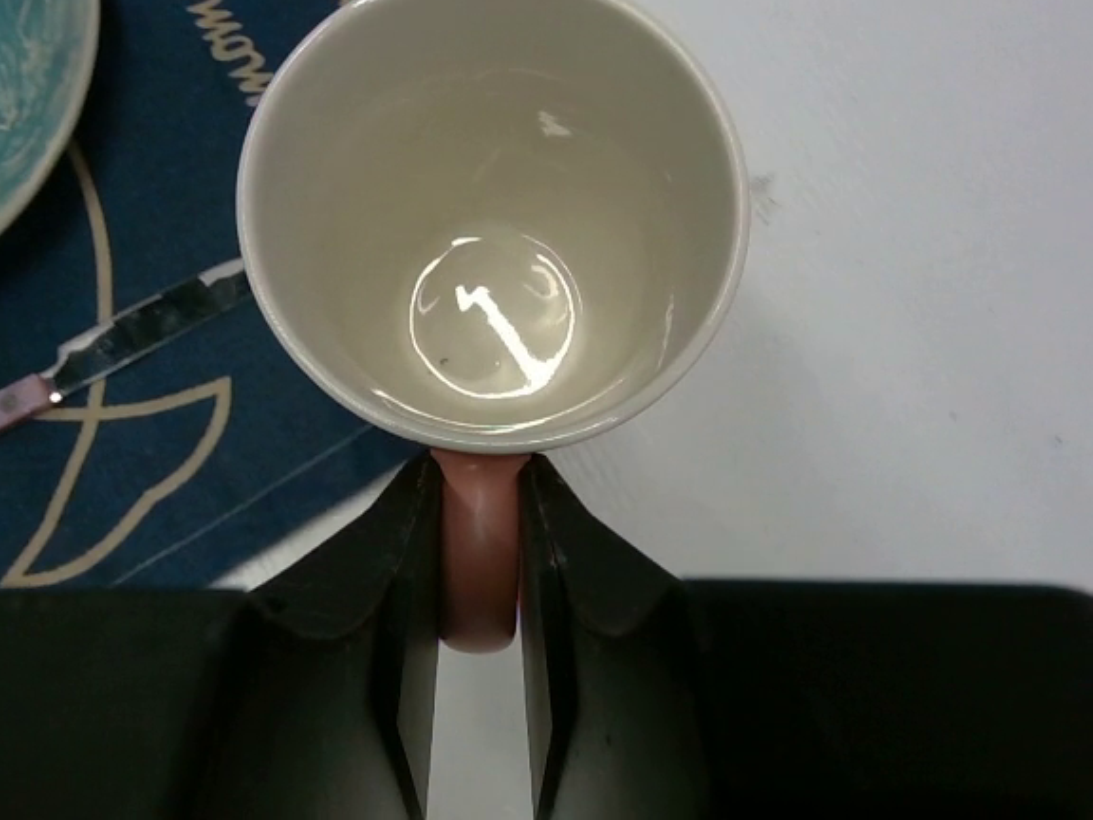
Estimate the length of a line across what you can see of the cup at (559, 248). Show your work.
Physical size ≈ 7.8 cm
Endpoints: (320, 383), (738, 148)
Size in the image = √((738 - 320)² + (383 - 148)²) = 480 px
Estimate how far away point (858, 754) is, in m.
0.03
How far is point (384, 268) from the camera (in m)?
0.16
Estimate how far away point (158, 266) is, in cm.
26.6
